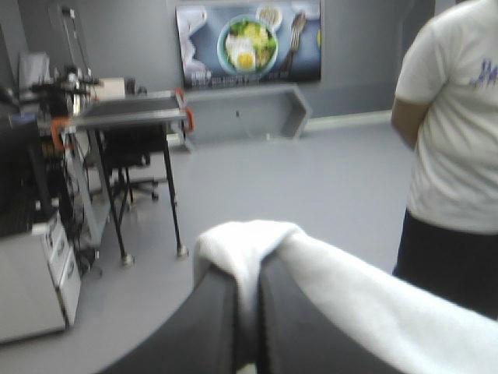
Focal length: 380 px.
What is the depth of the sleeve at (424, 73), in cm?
99.7
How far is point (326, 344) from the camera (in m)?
0.067
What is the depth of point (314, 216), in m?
3.027
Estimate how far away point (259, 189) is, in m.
3.631
